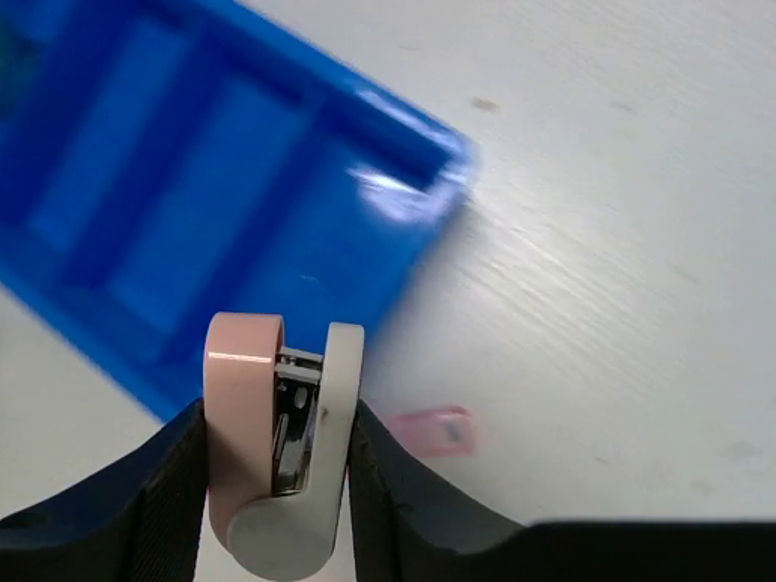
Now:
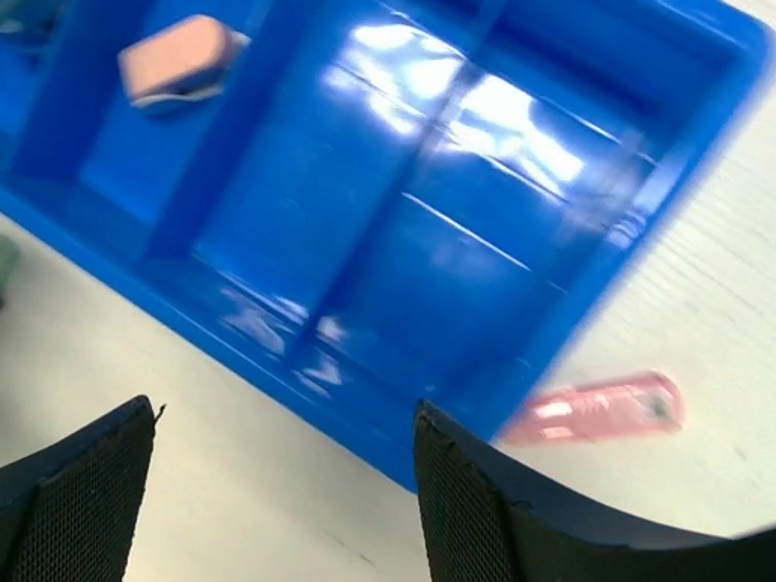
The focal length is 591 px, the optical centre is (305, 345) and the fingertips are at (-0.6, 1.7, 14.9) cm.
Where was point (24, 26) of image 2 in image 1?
out of view
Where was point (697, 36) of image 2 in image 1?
[425, 137]
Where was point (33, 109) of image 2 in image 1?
out of view
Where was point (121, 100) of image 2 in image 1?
[64, 166]
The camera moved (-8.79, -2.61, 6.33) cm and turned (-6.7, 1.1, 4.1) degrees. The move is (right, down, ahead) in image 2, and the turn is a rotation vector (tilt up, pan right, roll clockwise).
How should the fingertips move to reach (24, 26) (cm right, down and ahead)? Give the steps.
In image 1: out of view, so can't triangulate
Depth by eye ≈ 26.6 cm
Right of the camera ≈ -12.8 cm
Down from the camera ≈ -14.6 cm
Offset = (right, down, depth) − fingertips = (-12.8, -14.6, 26.6) − (-0.6, 1.7, 14.9) = (-12.2, -16.3, 11.7) cm
Is that point where the fingertips would close? no
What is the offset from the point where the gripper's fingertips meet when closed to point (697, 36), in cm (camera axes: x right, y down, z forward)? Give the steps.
In image 1: (425, 137)
Lens distortion: small
With the camera's turn undone = (425, 137) rotated by (6.7, -1.1, -4.1) degrees = (401, 48)
Parallax in x = 401 − 697 = -296 px
Pixels from centre = 401 − 305 = 96 px
Depth = (focal length × move right − pixels from centre × move ahead) / parallax = (591 × (-8.79) − 96 × 6.33) / (-296) = (-5194.89 − 607.68) / (-296) = -5802.57 / (-296) = 19.6 cm
Right of the camera ≈ 13.2 cm
Down from the camera ≈ -10.4 cm
Offset = (right, down, depth) − fingertips = (13.2, -10.4, 19.6) − (-0.6, 1.7, 14.9) = (13.8, -12.1, 4.7) cm
Is that point where the fingertips would close? no
